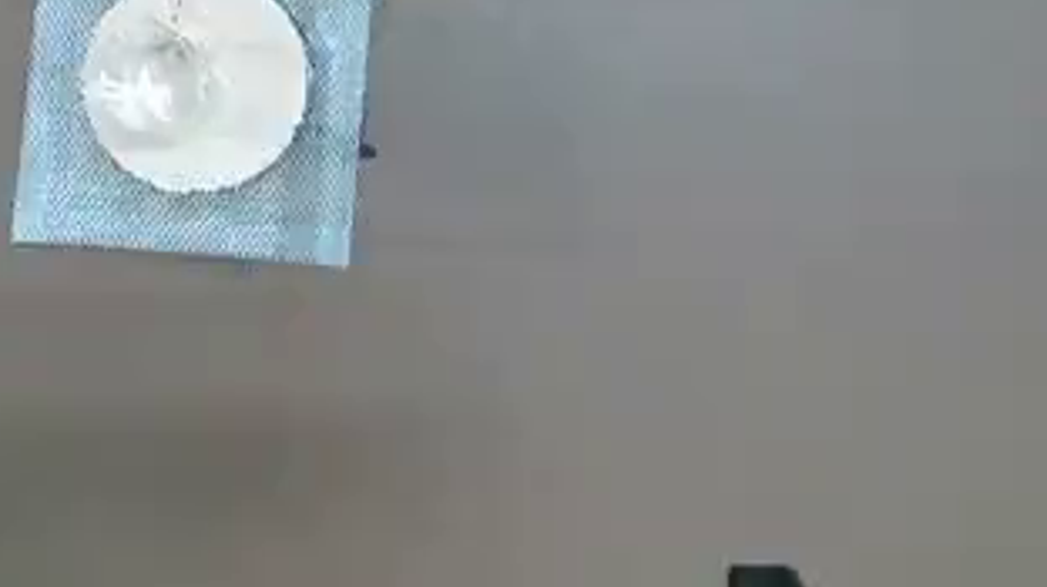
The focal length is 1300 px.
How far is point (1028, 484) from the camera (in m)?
0.617
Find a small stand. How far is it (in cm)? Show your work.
Location: (199, 78)
Endpoints: (82, 80), (307, 80)
Apparent size = 307 - 82 = 225 px
Real size ~ 8.3 cm
Depth = focal length * real size / apparent size = 1300 * 8.3 / 225 = 48.0 cm
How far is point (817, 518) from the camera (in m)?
0.617
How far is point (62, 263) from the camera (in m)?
0.616
